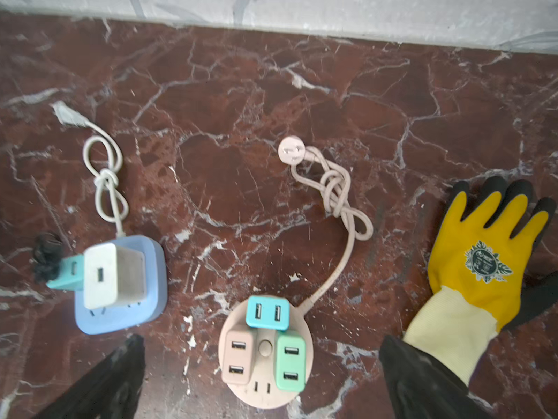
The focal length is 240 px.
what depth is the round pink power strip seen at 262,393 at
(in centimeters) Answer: around 23.9 centimeters
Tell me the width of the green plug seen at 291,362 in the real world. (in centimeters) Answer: around 2.6 centimeters
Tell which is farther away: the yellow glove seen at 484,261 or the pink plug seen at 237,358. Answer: the yellow glove
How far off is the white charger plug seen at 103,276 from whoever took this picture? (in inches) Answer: around 8.9 inches
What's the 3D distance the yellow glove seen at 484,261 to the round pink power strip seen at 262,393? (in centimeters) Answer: around 28.2 centimeters
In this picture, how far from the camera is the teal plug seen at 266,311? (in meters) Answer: around 0.220 meters
